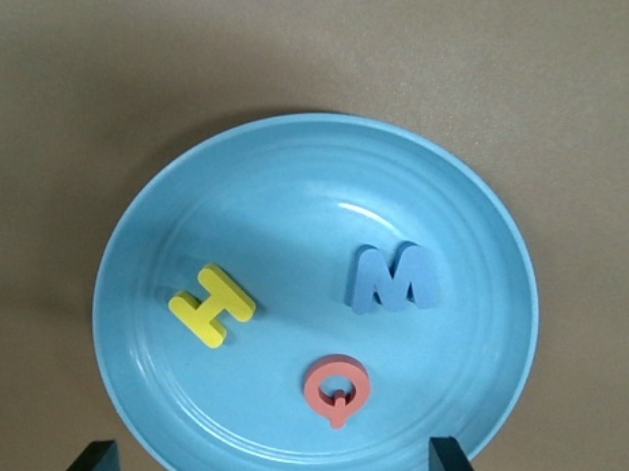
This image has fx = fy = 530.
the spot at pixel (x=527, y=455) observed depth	280 millimeters
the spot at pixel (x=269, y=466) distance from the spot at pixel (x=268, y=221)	126 millimeters
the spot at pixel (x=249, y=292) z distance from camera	247 millimeters
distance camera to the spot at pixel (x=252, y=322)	251 millimeters
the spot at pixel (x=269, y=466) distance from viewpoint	263 millimeters
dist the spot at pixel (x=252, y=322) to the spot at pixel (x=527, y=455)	168 millimeters
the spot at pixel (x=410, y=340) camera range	255 millimeters
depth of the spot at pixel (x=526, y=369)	235 millimeters
